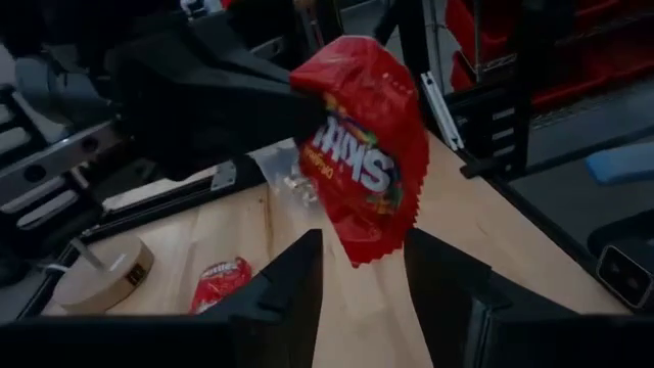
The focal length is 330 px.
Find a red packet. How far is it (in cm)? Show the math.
Location: (364, 156)
Opposite edges: (340, 38), (384, 254)
Size in pixels = √((384 - 340)² + (254 - 38)²) = 220 px
Real size ≈ 7.9 cm
Depth = focal length × real size / size in pixels = 330 × 7.9 / 220 = 11.8 cm
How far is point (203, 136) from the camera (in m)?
0.144
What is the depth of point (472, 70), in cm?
152.6
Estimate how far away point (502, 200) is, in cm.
44.4
